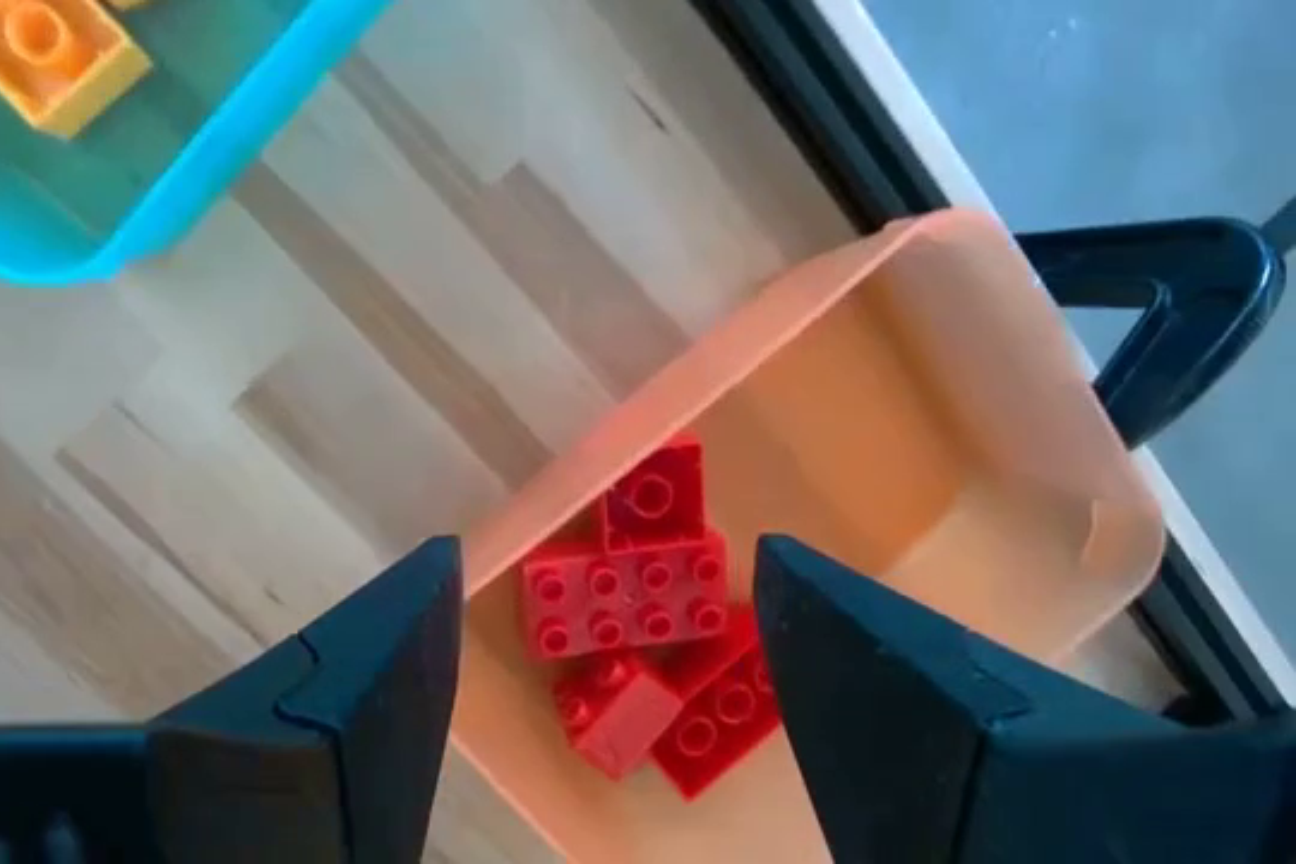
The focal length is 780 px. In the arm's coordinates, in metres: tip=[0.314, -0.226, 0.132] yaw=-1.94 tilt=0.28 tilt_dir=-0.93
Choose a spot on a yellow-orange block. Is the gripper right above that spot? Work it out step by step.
Yellow-orange block: at (51, 49)
Going straight down, the gripper lands at: (510, 439)
Gap right in the picture ~ -0.116 m
Gap up in the picture ~ 0.103 m
Picture right, in the arm's axes = (cos(yaw), sin(yaw)) = (cos(-1.94), sin(-1.94)) = (-0.361, -0.933)
Picture up, in the arm's axes = (-sin(yaw), cos(yaw)) = (0.933, -0.361)
Move = gap right * picture right + gap up * picture up = -0.116 * (-0.361, -0.933) + 0.103 * (0.933, -0.361) = (0.138, 0.071) m
New position = tip + move = (0.314, -0.226) + (0.138, 0.071) = (0.452, -0.155) m
Distance to move = sqrt(0.138**2 + 0.071**2) = 0.155 m
Lined up (within 0.02 m)? 0.155 >= 0.02, so no
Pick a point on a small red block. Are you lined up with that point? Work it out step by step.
Small red block: at (615, 704)
Going straight down, the gripper lands at: (510, 439)
Gap right in the picture ~ 0.027 m
Gap up in the picture ~ -0.076 m
Picture right, in the arm's axes = (cos(yaw), sin(yaw)) = (cos(-1.94), sin(-1.94)) = (-0.361, -0.933)
Picture up, in the arm's axes = (-sin(yaw), cos(yaw)) = (0.933, -0.361)
Move = gap right * picture right + gap up * picture up = 0.027 * (-0.361, -0.933) + (-0.076) * (0.933, -0.361) = (-0.081, 0.002) m
New position = tip + move = (0.314, -0.226) + (-0.081, 0.002) = (0.233, -0.224) m
Distance to move = sqrt((-0.081)**2 + 0.002**2) = 0.081 m
Lined up (within 0.02 m)? 0.081 >= 0.02, so no
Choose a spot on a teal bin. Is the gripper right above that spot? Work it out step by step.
Teal bin: at (51, 207)
Going straight down, the gripper lands at: (510, 439)
Gap right in the picture ~ -0.128 m
Gap up in the picture ~ 0.068 m
Picture right, in the arm's axes = (cos(yaw), sin(yaw)) = (cos(-1.94), sin(-1.94)) = (-0.361, -0.933)
Picture up, in the arm's axes = (-sin(yaw), cos(yaw)) = (0.933, -0.361)
Move = gap right * picture right + gap up * picture up = -0.128 * (-0.361, -0.933) + 0.068 * (0.933, -0.361) = (0.110, 0.095) m
New position = tip + move = (0.314, -0.226) + (0.110, 0.095) = (0.424, -0.131) m
Distance to move = sqrt(0.110**2 + 0.095**2) = 0.145 m
Lined up (within 0.02 m)? 0.145 >= 0.02, so no
